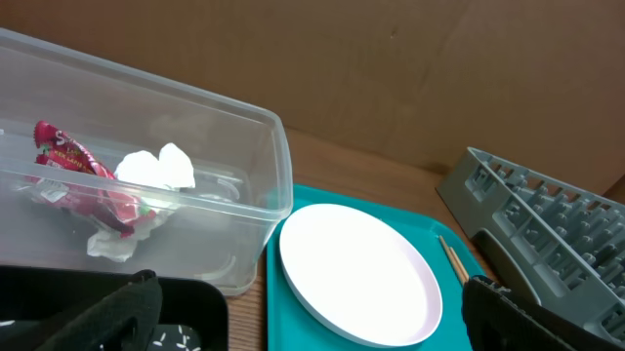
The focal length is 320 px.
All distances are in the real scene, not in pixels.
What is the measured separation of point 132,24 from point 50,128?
11.98 inches

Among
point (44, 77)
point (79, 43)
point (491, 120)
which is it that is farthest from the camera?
point (491, 120)

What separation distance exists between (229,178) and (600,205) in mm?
811

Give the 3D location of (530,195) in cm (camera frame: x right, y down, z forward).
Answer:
(43.7, 3.8, 63.2)

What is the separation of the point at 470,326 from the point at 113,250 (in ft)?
0.74

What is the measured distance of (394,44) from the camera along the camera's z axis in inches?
21.71

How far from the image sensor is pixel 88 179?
0.593 ft

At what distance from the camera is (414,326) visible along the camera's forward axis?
0.31 metres

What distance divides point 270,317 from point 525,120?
68.9 cm

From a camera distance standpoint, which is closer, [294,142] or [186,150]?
[186,150]

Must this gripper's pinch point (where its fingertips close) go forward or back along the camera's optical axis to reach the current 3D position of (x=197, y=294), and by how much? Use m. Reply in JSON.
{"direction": "forward", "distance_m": 0.127}

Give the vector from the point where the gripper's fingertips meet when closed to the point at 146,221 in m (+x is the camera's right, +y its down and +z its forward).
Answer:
(-0.110, -0.003, 0.116)

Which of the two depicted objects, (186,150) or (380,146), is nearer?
(186,150)

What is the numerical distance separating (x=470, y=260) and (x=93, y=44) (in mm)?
656

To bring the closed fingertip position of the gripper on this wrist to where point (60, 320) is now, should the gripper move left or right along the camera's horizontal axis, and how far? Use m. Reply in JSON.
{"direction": "left", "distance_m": 0.050}

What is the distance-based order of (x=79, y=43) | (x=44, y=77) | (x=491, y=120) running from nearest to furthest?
1. (x=44, y=77)
2. (x=79, y=43)
3. (x=491, y=120)

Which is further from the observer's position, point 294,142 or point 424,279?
point 294,142

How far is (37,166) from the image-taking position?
0.559 feet

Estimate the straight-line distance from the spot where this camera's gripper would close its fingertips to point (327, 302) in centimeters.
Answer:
21.9

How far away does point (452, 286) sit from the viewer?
398 mm

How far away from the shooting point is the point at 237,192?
38.0 centimetres

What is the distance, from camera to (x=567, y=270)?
38.1 centimetres

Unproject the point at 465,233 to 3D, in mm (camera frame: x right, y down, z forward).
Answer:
(261, 98, 542)

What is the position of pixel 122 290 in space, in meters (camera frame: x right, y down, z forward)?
(-0.047, 0.028, 0.077)

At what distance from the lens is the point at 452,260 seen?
1.451 ft

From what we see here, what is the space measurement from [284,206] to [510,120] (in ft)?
2.09

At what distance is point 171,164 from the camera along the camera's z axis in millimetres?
323
